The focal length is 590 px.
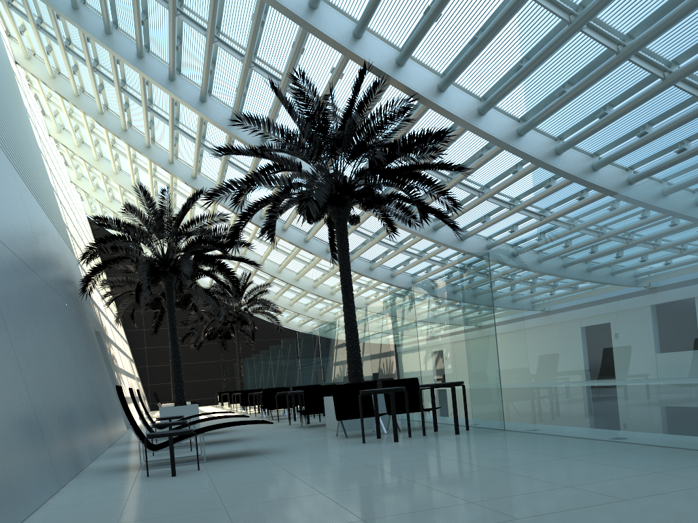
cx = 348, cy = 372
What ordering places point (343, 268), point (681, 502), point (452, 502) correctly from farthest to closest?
1. point (343, 268)
2. point (452, 502)
3. point (681, 502)

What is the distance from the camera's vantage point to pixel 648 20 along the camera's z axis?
30.0 feet

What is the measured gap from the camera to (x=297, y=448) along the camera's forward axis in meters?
8.83

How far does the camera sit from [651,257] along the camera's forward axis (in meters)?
5.89

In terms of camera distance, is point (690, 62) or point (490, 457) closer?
point (490, 457)

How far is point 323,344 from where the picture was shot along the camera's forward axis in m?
16.8

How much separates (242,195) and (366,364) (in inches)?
186

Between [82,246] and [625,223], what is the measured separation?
23088 millimetres

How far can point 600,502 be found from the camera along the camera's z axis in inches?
155

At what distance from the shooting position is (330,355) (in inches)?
664

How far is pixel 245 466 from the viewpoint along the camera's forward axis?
7.35 metres

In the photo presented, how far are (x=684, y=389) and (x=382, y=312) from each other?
813 centimetres

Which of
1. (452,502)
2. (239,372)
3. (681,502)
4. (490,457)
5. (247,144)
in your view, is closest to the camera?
(681,502)

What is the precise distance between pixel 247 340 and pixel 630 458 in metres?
37.3

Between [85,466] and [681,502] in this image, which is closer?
[681,502]

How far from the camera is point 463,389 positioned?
9224 millimetres

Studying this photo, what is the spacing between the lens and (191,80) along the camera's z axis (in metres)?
16.5

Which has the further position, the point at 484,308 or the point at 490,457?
the point at 484,308

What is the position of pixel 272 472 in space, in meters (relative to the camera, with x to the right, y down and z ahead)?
(-0.84, 1.12, 6.57)

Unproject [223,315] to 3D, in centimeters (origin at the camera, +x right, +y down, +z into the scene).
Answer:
(-586, -264, 2785)

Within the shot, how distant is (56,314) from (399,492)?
28.3ft

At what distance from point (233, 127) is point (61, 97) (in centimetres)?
1014

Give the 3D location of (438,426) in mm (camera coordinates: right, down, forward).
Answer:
(1553, 948, 10294)
